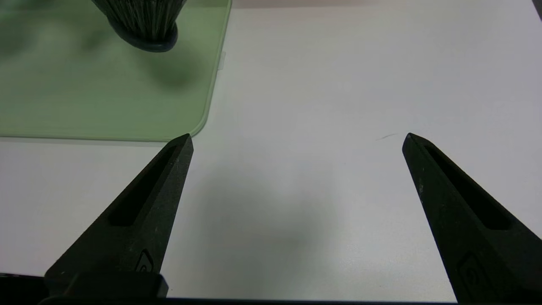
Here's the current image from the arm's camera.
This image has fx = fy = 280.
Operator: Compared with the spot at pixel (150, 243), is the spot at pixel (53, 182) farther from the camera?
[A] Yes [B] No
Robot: [A] Yes
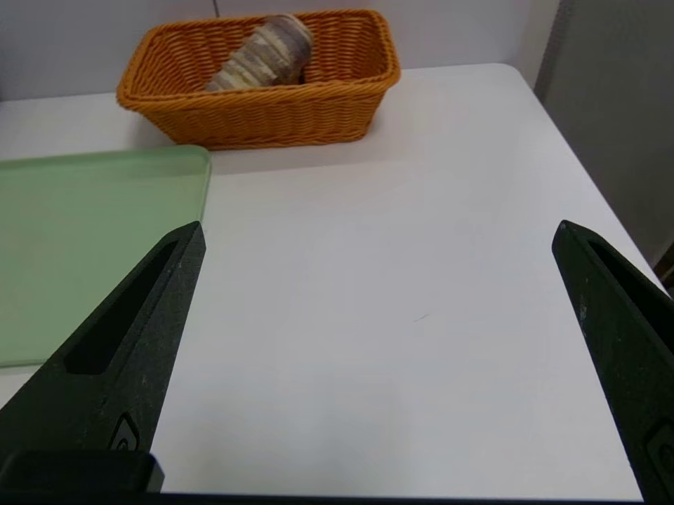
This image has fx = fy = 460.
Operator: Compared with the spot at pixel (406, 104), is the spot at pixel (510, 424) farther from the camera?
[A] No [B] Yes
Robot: [A] No
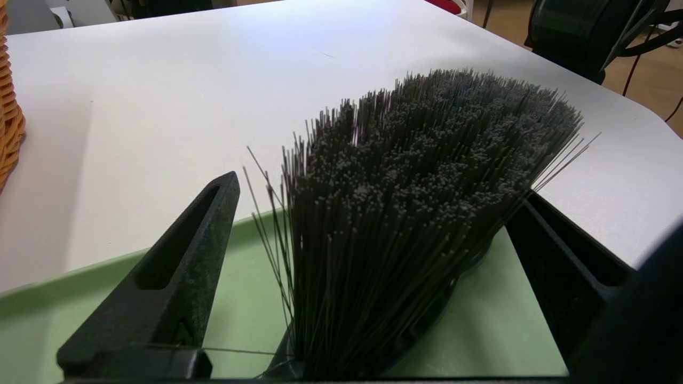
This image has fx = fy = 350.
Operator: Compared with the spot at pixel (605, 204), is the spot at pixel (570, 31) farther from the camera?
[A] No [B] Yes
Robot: [B] Yes
